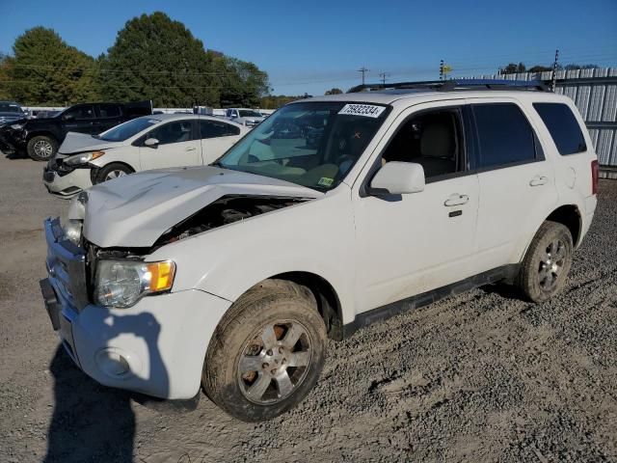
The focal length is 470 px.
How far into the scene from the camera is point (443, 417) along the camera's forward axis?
2820 millimetres

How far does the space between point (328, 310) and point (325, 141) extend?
1.28 meters

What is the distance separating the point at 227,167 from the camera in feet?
12.5

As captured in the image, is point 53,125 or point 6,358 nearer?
point 6,358

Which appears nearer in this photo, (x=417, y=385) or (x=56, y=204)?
(x=417, y=385)

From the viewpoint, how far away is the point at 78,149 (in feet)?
29.7

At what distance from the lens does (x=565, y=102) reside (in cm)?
448

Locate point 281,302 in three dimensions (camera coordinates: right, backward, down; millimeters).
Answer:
(-156, -2648, 403)

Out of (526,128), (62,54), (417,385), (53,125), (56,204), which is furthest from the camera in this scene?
(62,54)

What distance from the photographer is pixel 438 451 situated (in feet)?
8.32

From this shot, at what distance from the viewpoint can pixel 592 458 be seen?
246cm

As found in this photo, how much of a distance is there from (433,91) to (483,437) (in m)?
2.52

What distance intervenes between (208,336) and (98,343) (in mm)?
528

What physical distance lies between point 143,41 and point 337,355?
79984 mm

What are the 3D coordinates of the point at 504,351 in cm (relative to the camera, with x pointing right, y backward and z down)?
(151, -359, 92)

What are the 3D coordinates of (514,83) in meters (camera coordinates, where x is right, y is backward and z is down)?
(1.90, -4.30, -1.36)

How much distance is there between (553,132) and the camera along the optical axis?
13.9 ft

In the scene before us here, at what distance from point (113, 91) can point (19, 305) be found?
76777mm

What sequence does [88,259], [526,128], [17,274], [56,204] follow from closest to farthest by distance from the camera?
[88,259] → [526,128] → [17,274] → [56,204]

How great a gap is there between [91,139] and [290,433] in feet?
29.7

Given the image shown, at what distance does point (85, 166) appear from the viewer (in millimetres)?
8859

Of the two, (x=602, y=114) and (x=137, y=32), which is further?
(x=137, y=32)

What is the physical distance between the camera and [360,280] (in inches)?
119
